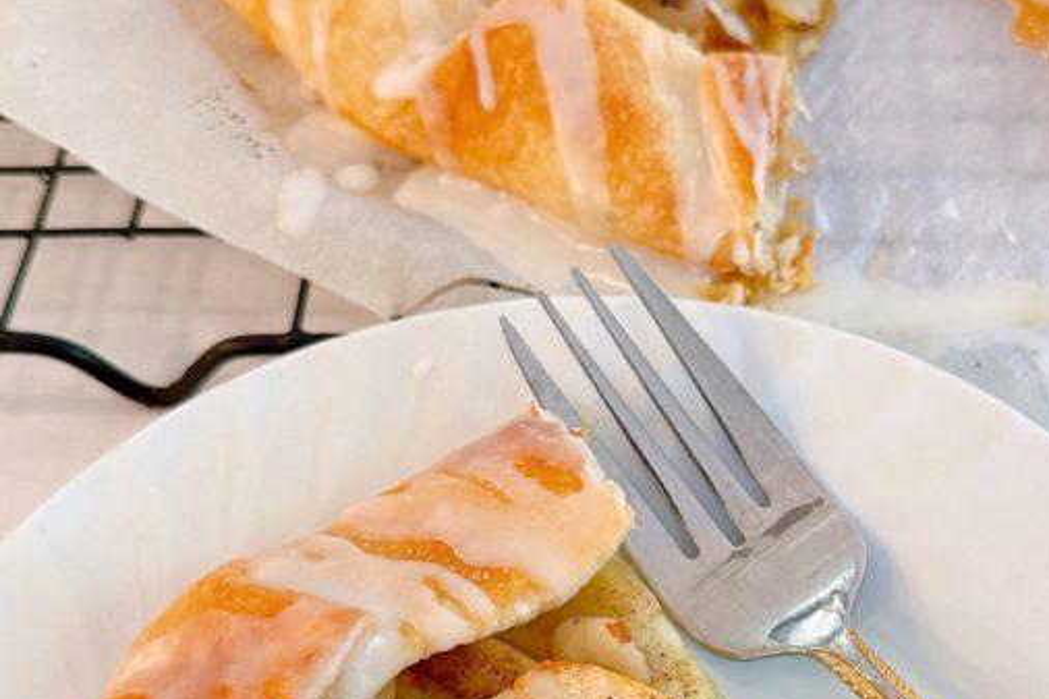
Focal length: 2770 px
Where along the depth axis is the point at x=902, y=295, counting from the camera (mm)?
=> 441 mm
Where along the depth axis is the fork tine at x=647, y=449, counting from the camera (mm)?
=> 383 mm
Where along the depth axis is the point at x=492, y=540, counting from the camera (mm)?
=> 356 mm
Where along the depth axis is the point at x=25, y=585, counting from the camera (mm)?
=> 360 mm
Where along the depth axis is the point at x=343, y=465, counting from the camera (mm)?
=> 381 mm
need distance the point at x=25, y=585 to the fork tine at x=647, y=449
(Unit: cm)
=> 8.5 cm
